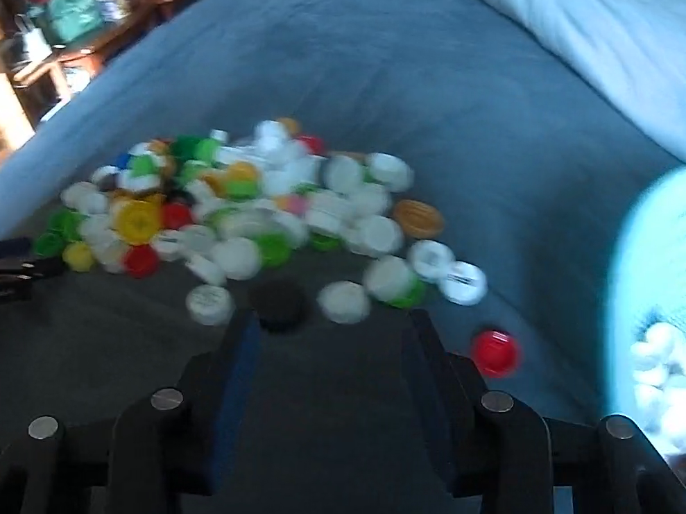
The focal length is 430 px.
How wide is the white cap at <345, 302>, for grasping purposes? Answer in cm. 3.3
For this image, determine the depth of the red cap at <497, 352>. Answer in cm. 26.5
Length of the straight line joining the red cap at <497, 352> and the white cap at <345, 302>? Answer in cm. 11.3
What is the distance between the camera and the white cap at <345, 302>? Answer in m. 0.290
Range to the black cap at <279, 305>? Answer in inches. 11.7
